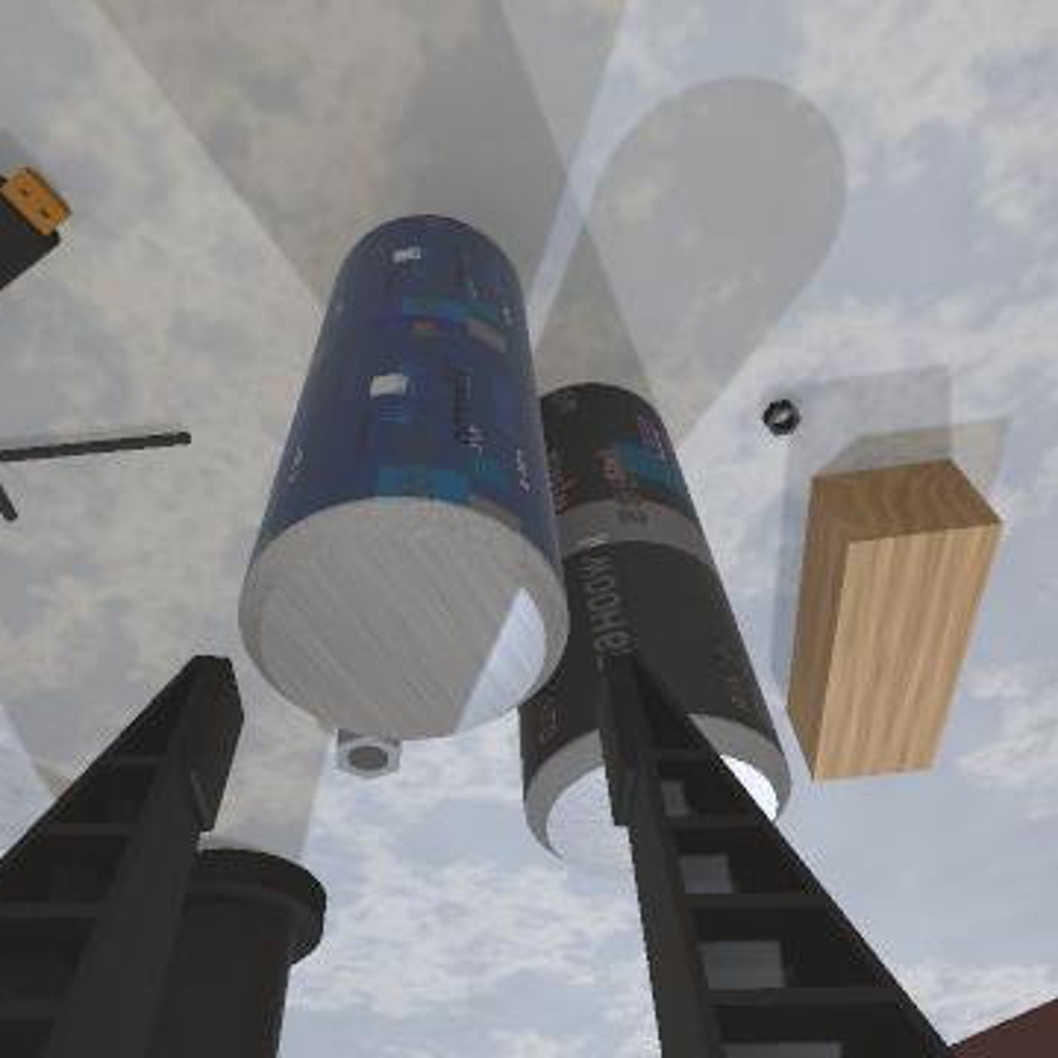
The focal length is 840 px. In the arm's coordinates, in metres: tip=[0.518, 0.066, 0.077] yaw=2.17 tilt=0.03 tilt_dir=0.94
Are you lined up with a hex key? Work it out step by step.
Hex key: at (60, 451)
Where the gripper would land: (421, 664)
Gap right in the image ~ -0.117 m
Gap up in the image ~ -0.042 m, ignoring height (the point only appears above the landing spot because of the viewpoint)
Image right, in the arm's axes = (cos(yaw), sin(yaw)) = (cos(2.17), sin(2.17)) = (-0.564, 0.826)
Image up, in the arm's axes = (-sin(yaw), cos(yaw)) = (-0.826, -0.564)
Move = gap right * image right + gap up * image up = -0.117 * (-0.564, 0.826) + (-0.042) * (-0.826, -0.564) = (0.101, -0.073) m
Goal = tip + move = (0.518, 0.066) + (0.101, -0.073) = (0.619, -0.007) m
Length of the move = sqrt(0.101**2 + (-0.073)**2) = 0.125 m
Lined up (within 0.02 m)? 0.125 >= 0.02, so no
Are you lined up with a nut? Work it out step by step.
Nut: at (780, 409)
Where the gripper would land: (421, 664)
Gap right in the image ~ 0.104 m
Gap up in the image ~ -0.027 m, ignoring height (the point only appears above the landing spot because of the viewpoint)
Image right, in the arm's axes = (cos(yaw), sin(yaw)) = (cos(2.17), sin(2.17)) = (-0.564, 0.826)
Image up, in the arm's axes = (-sin(yaw), cos(yaw)) = (-0.826, -0.564)
Move = gap right * image right + gap up * image up = 0.104 * (-0.564, 0.826) + (-0.027) * (-0.826, -0.564) = (-0.036, 0.101) m
Goal = tip + move = (0.518, 0.066) + (-0.036, 0.101) = (0.482, 0.167) m
Length of the move = sqrt((-0.036)**2 + 0.101**2) = 0.107 m
Lined up (within 0.02 m)? 0.107 >= 0.02, so no
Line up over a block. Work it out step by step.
Block: at (886, 615)
Where the gripper would land: (421, 664)
Gap right in the image ~ 0.143 m
Gap up in the image ~ -0.087 m, ignoring height (the point only appears above the landing spot because of the viewpoint)
Image right, in the arm's axes = (cos(yaw), sin(yaw)) = (cos(2.17), sin(2.17)) = (-0.564, 0.826)
Image up, in the arm's axes = (-sin(yaw), cos(yaw)) = (-0.826, -0.564)
Move = gap right * image right + gap up * image up = 0.143 * (-0.564, 0.826) + (-0.087) * (-0.826, -0.564) = (-0.009, 0.167) m
Goal = tip + move = (0.518, 0.066) + (-0.009, 0.167) = (0.509, 0.233) m
Length of the move = sqrt((-0.009)**2 + 0.167**2) = 0.167 m
Lined up to begin with (within 0.02 m)? 0.167 >= 0.02, so no
